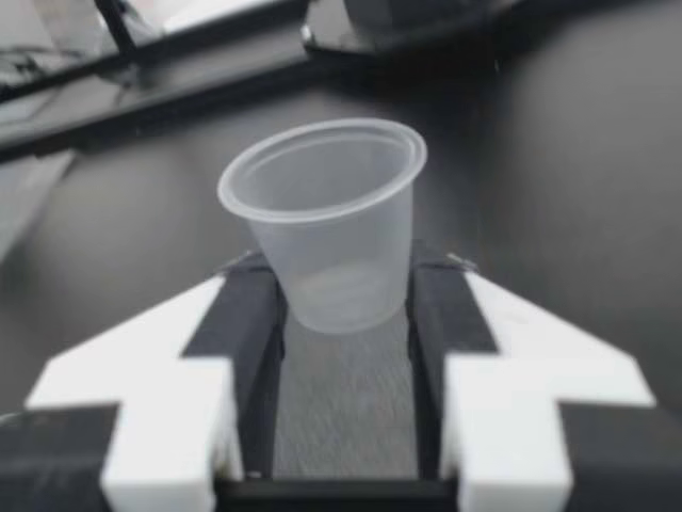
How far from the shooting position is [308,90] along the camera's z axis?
54.2 centimetres

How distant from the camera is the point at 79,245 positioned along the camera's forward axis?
17.79 inches

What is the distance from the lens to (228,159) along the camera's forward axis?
1.595 ft

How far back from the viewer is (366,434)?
0.255 m

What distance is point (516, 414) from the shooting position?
0.200 feet

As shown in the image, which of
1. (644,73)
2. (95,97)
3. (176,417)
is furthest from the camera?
(95,97)

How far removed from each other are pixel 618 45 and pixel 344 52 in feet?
0.634

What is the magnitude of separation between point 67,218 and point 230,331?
45.4cm

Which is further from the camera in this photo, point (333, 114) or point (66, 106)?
point (66, 106)

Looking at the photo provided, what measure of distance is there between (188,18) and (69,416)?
76.5 centimetres

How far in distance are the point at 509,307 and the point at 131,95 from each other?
25.56 inches

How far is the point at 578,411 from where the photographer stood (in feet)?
0.200

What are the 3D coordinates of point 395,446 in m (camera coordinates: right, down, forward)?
(0.021, 0.066, 0.247)

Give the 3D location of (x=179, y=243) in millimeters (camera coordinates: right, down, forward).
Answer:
(-96, -13, 411)

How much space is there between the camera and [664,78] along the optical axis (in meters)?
0.389

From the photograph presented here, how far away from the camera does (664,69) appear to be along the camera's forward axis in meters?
0.396

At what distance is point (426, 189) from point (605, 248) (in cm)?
11.1

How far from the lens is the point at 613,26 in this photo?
1.520 feet

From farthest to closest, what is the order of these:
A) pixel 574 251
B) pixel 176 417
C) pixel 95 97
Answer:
pixel 95 97
pixel 574 251
pixel 176 417

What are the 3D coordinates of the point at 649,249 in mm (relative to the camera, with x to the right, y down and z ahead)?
(131, -7, 286)

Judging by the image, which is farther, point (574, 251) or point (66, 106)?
point (66, 106)

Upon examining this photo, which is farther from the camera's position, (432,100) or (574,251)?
(432,100)

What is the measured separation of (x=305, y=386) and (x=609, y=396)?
0.746 ft
